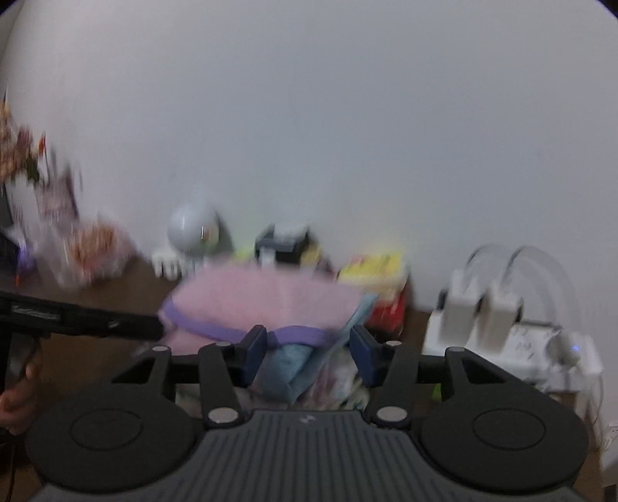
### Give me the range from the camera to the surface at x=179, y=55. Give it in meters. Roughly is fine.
The surface at x=179, y=55 sits about 0.31 m away.

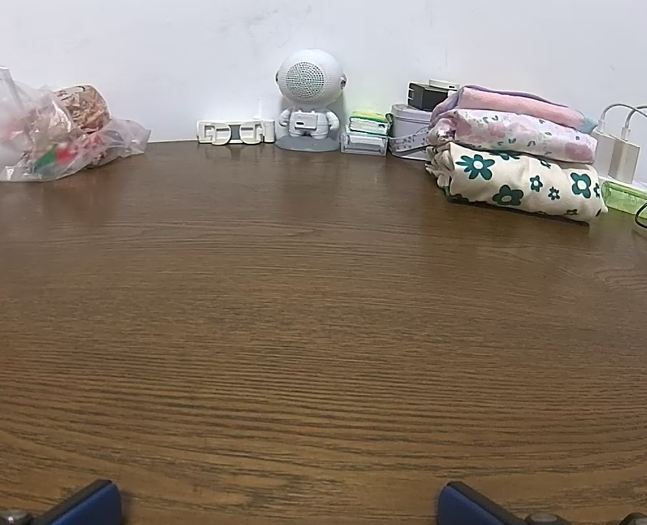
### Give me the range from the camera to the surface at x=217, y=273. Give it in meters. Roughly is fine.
The surface at x=217, y=273 sits about 0.29 m away.

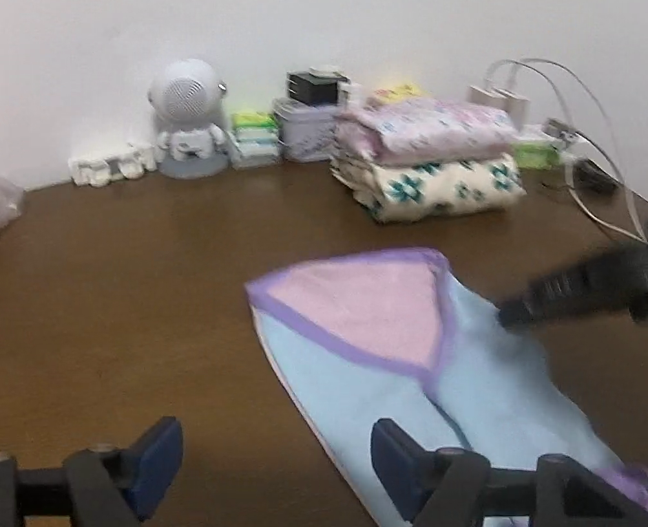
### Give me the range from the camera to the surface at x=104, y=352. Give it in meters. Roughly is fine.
The surface at x=104, y=352 sits about 0.29 m away.

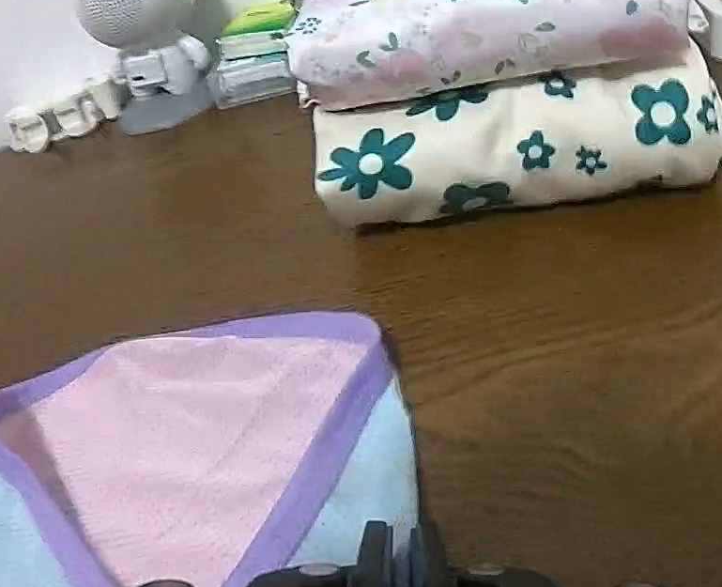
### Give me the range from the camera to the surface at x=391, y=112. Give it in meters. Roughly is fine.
The surface at x=391, y=112 sits about 0.26 m away.

